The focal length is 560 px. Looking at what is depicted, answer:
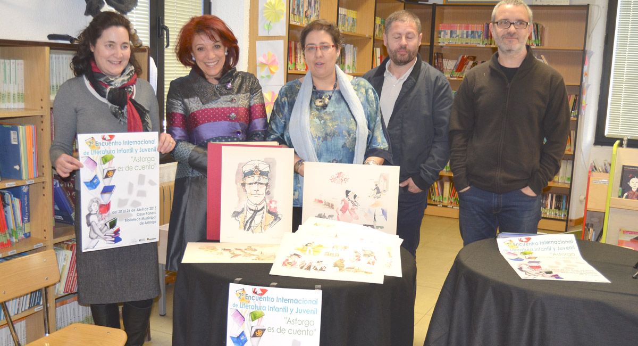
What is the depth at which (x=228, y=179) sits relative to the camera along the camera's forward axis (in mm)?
2115

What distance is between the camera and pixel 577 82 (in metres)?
6.23

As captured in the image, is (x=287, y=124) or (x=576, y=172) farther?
(x=576, y=172)

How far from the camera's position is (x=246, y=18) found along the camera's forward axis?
4285mm

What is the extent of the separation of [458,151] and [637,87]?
15.0 ft

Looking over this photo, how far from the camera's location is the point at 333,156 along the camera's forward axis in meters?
2.46

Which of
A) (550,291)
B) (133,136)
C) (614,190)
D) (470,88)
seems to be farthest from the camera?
(614,190)

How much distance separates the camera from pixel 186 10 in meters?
4.31

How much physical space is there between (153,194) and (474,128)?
157 cm

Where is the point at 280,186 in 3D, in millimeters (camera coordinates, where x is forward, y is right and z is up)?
(2139, -148, -52)

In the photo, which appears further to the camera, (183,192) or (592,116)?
(592,116)

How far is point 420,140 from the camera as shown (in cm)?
290

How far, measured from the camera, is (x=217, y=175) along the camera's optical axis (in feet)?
6.97

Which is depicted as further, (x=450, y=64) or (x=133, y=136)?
(x=450, y=64)

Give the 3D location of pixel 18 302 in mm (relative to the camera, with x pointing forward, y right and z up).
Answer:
(2887, -1553, -667)

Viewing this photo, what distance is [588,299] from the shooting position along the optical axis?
1.70 m

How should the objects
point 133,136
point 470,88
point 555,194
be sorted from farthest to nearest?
point 555,194 > point 470,88 > point 133,136

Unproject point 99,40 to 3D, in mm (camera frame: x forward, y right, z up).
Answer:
(2416, -950, 575)

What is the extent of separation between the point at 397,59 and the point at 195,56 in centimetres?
105

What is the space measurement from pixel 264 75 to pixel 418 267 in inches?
81.4

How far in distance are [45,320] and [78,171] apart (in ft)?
2.17

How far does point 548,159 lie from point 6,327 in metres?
2.88

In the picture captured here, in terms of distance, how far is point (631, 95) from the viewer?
20.6ft
